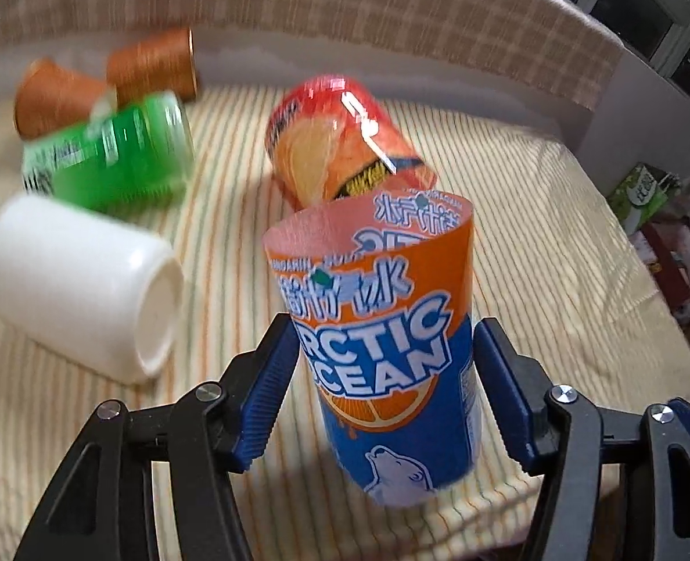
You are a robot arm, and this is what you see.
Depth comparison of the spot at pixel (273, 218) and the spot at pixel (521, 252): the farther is the spot at pixel (521, 252).
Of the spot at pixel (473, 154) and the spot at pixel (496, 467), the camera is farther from the spot at pixel (473, 154).
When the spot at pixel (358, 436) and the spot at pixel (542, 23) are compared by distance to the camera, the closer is the spot at pixel (358, 436).
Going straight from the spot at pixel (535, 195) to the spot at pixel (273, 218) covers 0.27 m.
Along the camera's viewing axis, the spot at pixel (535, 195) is 0.33 m out.
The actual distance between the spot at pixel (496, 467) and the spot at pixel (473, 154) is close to 0.30 m.
